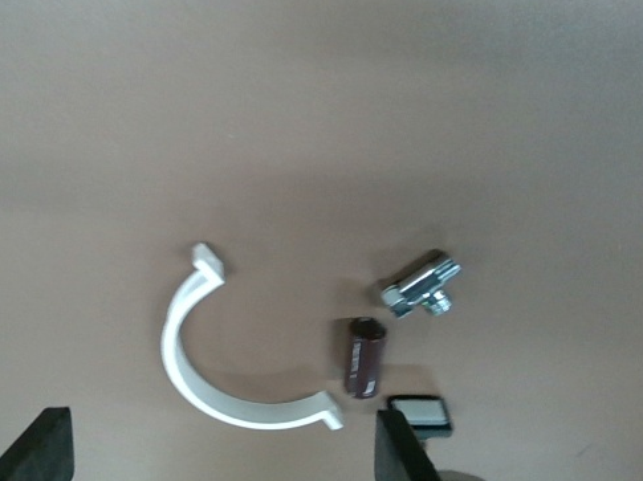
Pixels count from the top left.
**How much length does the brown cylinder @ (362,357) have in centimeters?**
6.7

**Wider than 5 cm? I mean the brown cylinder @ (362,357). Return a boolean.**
false

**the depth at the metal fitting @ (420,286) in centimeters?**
38.0

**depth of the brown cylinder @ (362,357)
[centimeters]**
40.2

